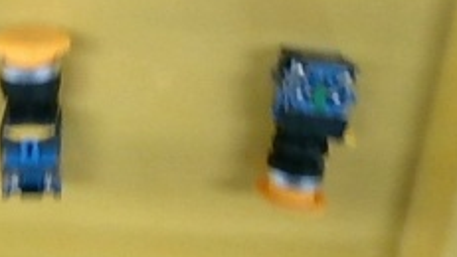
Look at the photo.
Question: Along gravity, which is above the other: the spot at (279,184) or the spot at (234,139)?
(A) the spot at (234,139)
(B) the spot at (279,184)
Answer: B

